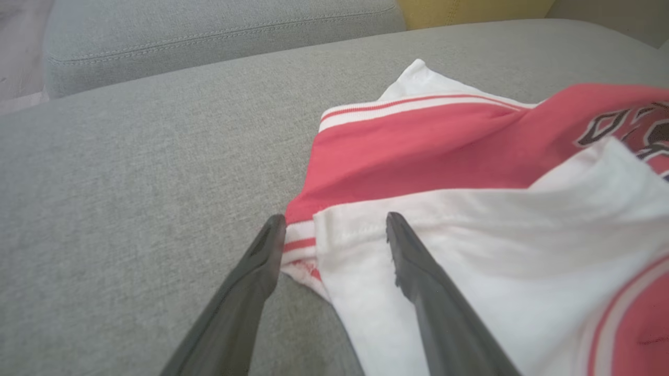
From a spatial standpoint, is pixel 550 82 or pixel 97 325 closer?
pixel 97 325

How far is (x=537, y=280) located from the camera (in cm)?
9.9

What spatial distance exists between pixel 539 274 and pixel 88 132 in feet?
0.83

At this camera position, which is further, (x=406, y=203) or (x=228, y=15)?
(x=228, y=15)

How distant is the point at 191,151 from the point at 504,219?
0.16 metres

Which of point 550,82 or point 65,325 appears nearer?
point 65,325

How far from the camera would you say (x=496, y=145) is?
120 mm

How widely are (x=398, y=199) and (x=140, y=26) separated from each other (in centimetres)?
39.1

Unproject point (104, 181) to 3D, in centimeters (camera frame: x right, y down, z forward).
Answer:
(-11.9, -0.9, 12.9)

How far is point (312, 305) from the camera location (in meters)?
0.10

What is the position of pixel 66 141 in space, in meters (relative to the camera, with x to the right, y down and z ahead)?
(-0.164, -0.036, 0.148)

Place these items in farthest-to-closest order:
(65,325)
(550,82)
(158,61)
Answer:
(158,61)
(550,82)
(65,325)

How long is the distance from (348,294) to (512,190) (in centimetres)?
8.7

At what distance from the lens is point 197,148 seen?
0.478 feet

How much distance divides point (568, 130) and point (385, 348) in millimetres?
124

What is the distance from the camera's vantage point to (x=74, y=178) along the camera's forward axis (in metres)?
0.13

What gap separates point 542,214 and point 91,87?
450mm

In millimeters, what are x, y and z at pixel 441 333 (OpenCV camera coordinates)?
(26, 33, 62)

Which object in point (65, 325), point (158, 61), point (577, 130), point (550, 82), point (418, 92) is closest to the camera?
point (65, 325)

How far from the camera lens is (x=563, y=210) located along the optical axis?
0.11 meters

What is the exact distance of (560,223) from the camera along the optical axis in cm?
11.0

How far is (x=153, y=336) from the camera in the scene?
9.1cm

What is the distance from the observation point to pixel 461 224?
0.364ft
